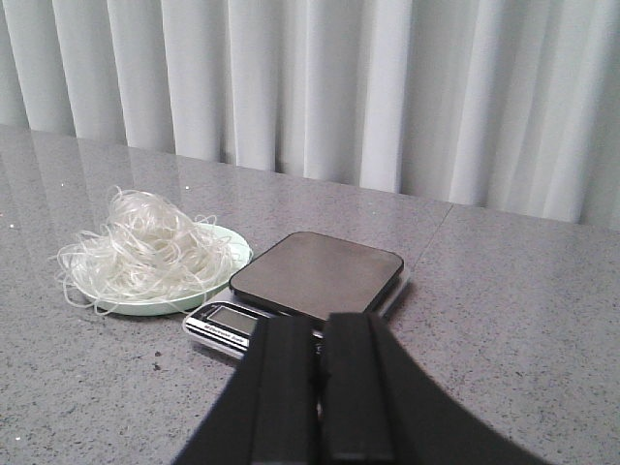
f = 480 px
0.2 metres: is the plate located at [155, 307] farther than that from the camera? yes
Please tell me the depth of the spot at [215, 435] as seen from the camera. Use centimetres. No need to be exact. around 7 centimetres
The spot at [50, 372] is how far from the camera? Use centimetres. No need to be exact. around 40 centimetres
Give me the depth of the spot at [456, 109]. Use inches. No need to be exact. around 28 inches
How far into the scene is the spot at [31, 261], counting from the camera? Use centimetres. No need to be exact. around 57 centimetres
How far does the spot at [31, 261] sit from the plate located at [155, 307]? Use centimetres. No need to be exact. around 22 centimetres
